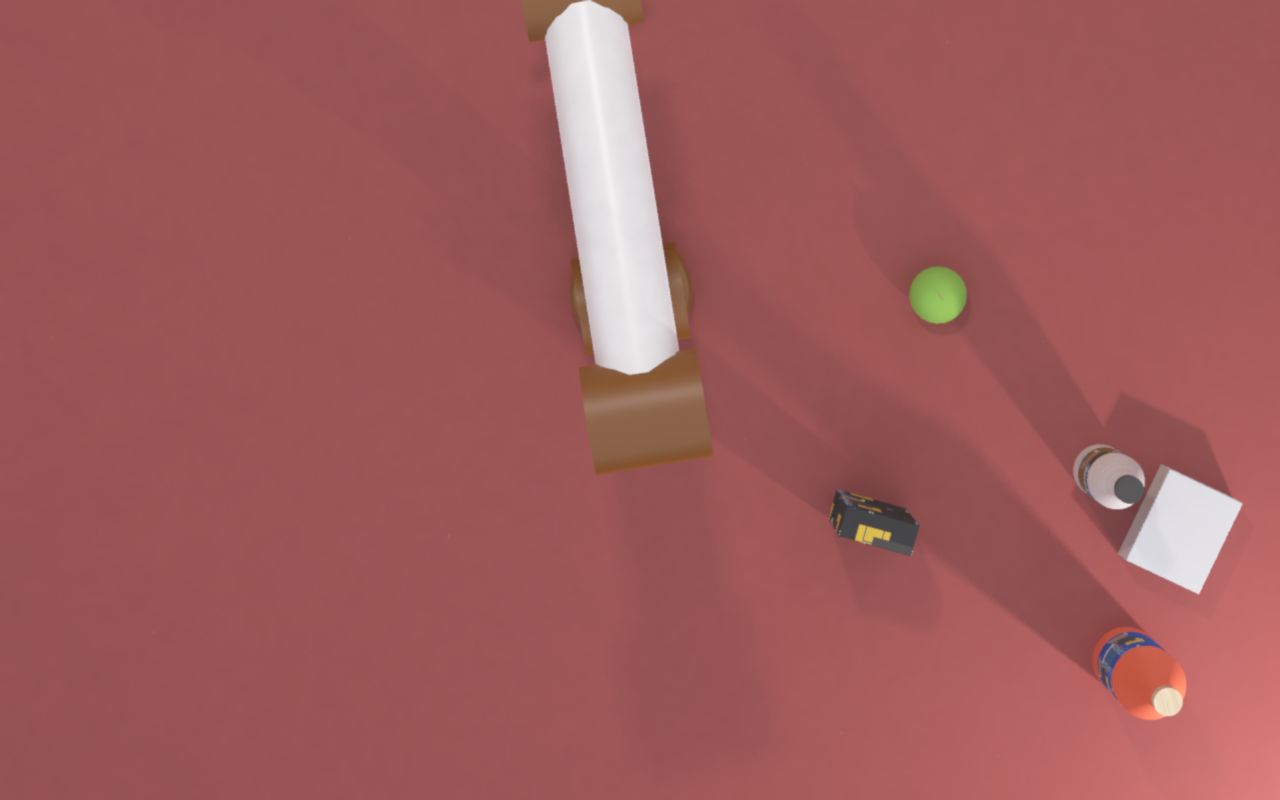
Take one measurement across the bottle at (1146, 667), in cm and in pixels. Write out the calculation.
Actual span ≈ 7.4 cm
Edges: (1116, 698), (1164, 650)
Span in pixels = √((1164 − 1116)² + (698 − 650)²) = 68 px
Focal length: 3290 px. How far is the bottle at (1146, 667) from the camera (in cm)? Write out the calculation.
Depth = focal length × actual span ÷ span in pixels = 3290 × 7.4 ÷ 68 = 358.0 cm
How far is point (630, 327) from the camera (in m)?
3.123
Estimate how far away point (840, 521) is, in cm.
357.9
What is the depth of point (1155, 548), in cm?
368.2
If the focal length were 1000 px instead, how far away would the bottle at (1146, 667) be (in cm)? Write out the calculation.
Depth = focal length × actual span ÷ span in pixels = 1000 × 7.4 ÷ 68 = 108.8 cm
